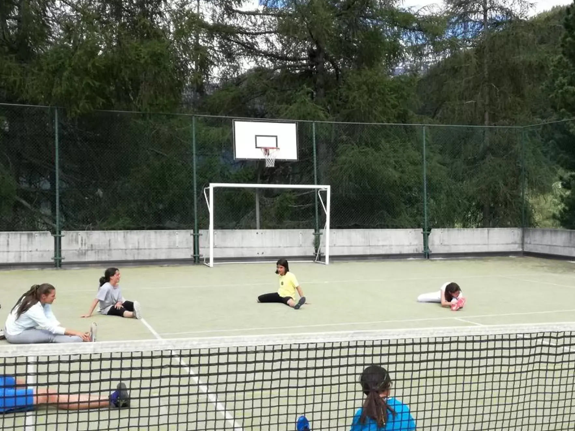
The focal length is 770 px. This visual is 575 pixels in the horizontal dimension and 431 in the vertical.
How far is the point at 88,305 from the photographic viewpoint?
1190cm

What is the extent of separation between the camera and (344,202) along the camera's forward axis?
833 inches

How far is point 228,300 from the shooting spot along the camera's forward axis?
12396 millimetres

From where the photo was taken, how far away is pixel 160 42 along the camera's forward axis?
847 inches

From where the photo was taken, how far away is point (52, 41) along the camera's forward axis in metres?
22.3

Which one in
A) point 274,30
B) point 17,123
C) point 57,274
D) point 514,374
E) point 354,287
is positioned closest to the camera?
point 514,374

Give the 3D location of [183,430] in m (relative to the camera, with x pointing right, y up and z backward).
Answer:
(-0.67, -1.41, -5.02)

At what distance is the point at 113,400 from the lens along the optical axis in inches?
224

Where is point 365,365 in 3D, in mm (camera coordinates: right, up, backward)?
(420, -808, -4070)

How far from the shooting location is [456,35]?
95.6 feet

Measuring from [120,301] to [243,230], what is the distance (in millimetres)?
9852

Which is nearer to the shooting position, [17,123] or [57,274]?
[57,274]

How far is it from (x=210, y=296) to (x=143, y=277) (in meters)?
3.80

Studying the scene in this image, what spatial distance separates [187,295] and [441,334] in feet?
29.5

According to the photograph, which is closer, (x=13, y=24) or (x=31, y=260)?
(x=31, y=260)

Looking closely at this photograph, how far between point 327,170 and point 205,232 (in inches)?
154

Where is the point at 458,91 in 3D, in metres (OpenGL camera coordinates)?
(6.47, 4.69, -28.77)

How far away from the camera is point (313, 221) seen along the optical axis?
21.1 m

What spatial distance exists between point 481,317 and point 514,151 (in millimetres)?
14306

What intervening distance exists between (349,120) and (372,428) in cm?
2145

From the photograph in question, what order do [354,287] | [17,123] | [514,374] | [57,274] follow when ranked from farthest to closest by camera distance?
[17,123]
[57,274]
[354,287]
[514,374]

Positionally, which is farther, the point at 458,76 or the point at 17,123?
the point at 458,76

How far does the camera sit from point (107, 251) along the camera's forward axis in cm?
1912
